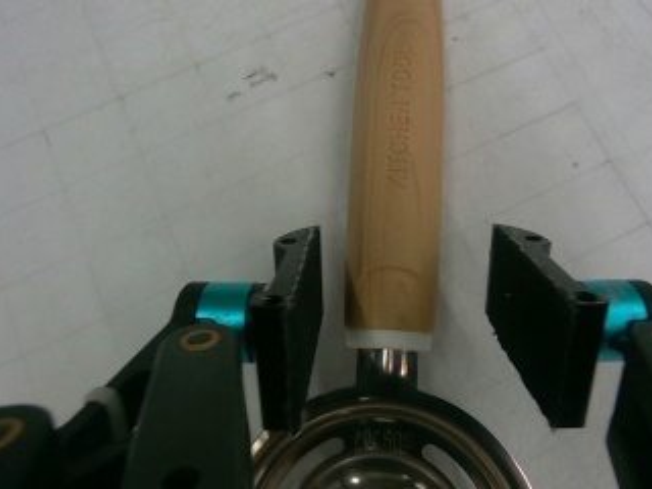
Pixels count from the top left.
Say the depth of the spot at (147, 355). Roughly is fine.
Depth: 7 centimetres.

